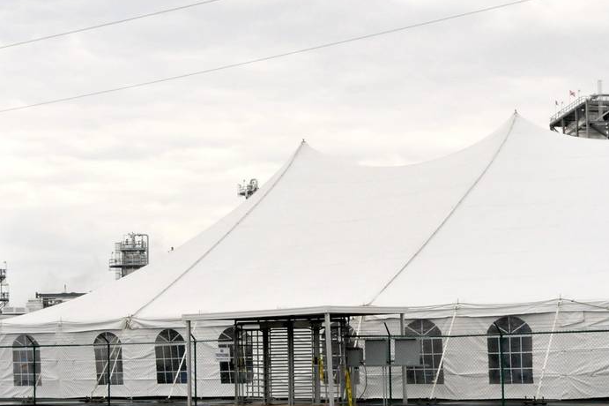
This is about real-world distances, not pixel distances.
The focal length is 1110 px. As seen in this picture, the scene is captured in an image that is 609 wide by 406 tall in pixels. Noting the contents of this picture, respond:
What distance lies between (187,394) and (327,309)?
4855 millimetres

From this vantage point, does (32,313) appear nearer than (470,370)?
No

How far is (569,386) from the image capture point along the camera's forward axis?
2167cm

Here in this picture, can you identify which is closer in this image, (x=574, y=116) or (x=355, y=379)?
(x=355, y=379)

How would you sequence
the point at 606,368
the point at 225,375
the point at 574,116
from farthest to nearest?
the point at 574,116
the point at 225,375
the point at 606,368

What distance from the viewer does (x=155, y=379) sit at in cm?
2586

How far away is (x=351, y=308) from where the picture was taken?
21295mm

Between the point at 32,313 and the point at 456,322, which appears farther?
the point at 32,313

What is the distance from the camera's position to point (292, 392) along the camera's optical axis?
74.3ft

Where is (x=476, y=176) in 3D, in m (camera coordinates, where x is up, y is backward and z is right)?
(0.62, -26.95, 4.14)

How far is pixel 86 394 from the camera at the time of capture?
26696 millimetres

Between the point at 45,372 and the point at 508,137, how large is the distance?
42.6ft

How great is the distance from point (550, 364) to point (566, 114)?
45505mm

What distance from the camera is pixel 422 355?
75.9ft

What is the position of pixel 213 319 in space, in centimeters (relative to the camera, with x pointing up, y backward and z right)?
(-248, -2347, -193)

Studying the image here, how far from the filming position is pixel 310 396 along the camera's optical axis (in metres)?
23.5

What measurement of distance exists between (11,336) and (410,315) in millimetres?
10827

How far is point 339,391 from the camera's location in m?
22.6

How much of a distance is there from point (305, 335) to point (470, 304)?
380 centimetres

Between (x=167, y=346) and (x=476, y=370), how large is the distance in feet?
24.4

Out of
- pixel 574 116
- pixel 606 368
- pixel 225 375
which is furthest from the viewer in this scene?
pixel 574 116

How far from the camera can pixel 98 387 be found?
1044 inches

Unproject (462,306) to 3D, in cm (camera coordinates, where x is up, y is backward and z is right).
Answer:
(-209, -2248, 318)
